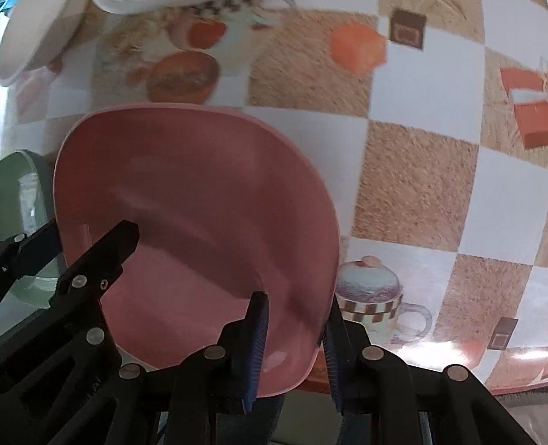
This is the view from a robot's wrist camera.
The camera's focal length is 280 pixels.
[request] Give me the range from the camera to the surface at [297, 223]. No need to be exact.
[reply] 12 centimetres.
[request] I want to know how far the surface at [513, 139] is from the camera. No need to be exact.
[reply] 12 centimetres.
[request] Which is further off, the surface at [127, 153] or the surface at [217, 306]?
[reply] The surface at [217, 306].
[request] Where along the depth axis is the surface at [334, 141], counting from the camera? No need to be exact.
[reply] 15 centimetres.
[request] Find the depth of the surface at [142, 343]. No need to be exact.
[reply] 14 centimetres.
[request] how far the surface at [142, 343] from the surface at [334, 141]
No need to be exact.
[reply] 16 centimetres.
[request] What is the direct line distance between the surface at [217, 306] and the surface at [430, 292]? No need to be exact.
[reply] 13 centimetres.
